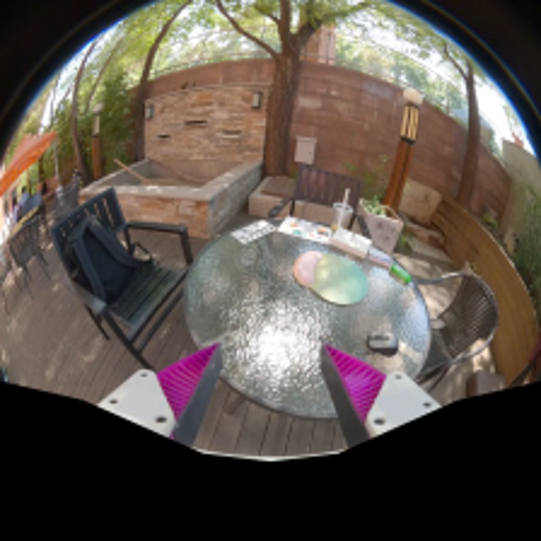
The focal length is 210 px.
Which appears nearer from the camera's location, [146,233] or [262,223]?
[262,223]

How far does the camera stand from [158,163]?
11.239ft

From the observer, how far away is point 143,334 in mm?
1053

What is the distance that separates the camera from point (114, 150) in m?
2.66

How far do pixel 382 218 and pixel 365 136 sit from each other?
2007 millimetres

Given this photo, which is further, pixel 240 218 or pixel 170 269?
pixel 240 218

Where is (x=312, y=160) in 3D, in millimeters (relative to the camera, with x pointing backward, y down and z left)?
(-3081, -1783, -685)

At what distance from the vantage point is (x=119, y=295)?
2.770 ft

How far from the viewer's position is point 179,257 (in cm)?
177.2

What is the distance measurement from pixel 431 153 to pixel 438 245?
1.68 meters

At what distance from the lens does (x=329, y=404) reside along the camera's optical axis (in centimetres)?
34.4

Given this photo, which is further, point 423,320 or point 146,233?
point 146,233

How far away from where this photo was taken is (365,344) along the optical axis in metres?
0.46

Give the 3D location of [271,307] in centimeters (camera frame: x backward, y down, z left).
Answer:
(-53.2, 9.7, -0.2)

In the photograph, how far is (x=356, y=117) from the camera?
8.319 feet

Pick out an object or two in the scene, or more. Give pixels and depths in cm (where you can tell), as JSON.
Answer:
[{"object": "round glass table", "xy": [242, 303]}, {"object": "mouse", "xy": [380, 346], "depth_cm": 43.8}]

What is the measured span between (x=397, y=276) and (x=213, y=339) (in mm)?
659

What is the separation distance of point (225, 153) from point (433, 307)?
12.239 feet
